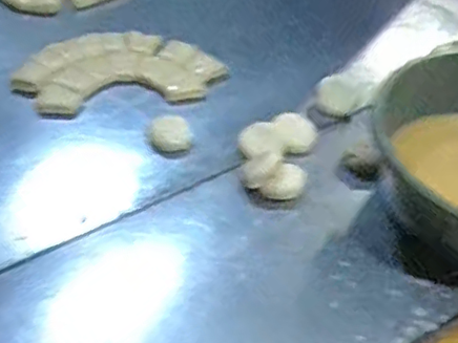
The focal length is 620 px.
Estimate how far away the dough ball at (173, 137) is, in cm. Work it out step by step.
Endpoints: (147, 134), (192, 134)
Actual size ≈ 6.0 cm
Apparent size = 192 − 147 = 45 px
Distance = focal length × actual size ÷ apparent size = 620 × 6.0 ÷ 45 = 82.7 cm
